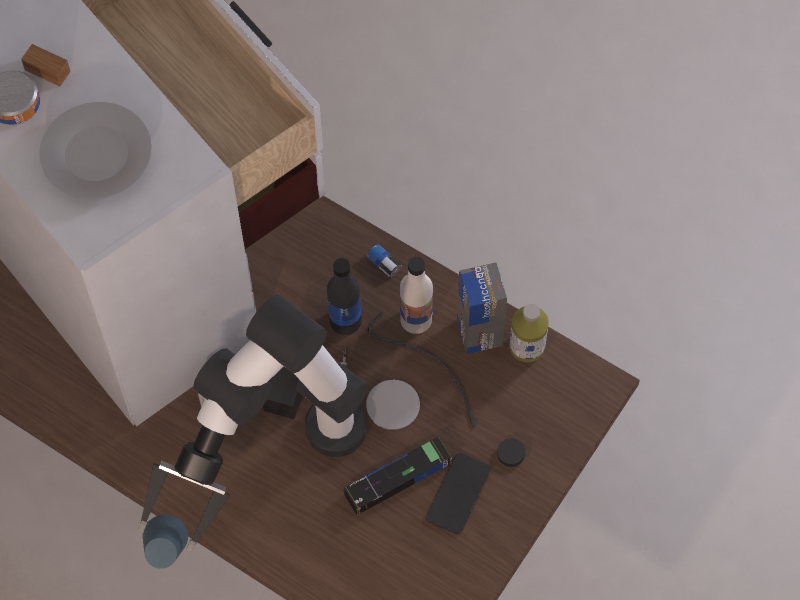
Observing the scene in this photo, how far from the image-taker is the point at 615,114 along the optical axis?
480.4cm

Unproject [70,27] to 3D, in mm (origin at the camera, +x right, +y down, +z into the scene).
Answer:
(-541, -447, 3228)

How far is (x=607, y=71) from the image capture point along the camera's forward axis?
4857 mm

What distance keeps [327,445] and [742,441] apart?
1262 millimetres

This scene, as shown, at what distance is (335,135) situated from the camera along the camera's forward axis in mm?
4783

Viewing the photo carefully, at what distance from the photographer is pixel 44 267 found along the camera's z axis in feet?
10.95

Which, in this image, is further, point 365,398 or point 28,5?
point 365,398

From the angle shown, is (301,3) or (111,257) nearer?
(111,257)

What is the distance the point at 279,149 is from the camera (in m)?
3.21

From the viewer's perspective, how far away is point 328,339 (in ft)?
12.08

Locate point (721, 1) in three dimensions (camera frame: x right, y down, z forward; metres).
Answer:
(0.808, -0.750, 4.945)

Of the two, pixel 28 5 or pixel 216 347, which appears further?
pixel 216 347

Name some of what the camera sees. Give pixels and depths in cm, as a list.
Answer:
- plate (95,150): 312.2 cm
- block (45,65): 315.6 cm

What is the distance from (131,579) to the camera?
430.0 cm

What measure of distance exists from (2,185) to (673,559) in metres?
1.84

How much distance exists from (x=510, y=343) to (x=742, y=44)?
5.163 feet

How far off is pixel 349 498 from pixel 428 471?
0.496 feet

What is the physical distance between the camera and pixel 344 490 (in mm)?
3521
